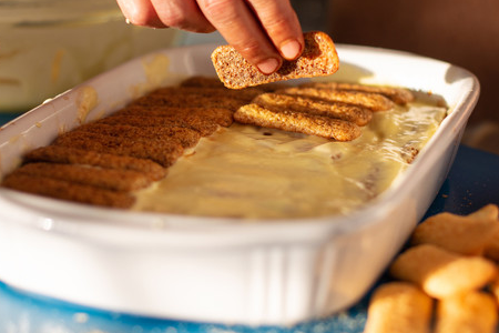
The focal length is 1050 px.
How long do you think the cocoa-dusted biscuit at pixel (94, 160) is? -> About 89 millimeters.
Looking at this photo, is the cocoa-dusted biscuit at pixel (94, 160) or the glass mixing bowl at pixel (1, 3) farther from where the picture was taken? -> The glass mixing bowl is the more distant one.
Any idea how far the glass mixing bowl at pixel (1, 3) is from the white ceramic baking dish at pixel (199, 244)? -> ~365 millimeters
